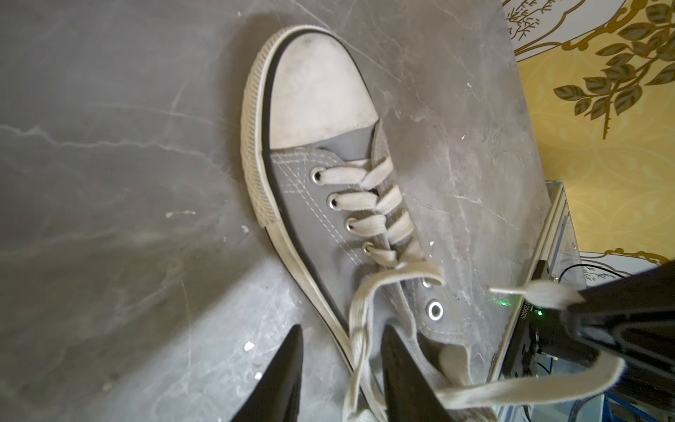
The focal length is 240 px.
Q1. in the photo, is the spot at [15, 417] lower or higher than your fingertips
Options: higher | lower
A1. lower

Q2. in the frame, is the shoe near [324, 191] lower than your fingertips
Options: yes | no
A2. no

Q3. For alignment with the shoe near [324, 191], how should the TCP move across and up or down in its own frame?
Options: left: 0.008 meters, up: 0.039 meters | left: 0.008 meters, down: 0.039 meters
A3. left: 0.008 meters, up: 0.039 meters

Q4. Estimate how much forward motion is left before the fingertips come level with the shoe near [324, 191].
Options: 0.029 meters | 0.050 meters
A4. 0.050 meters

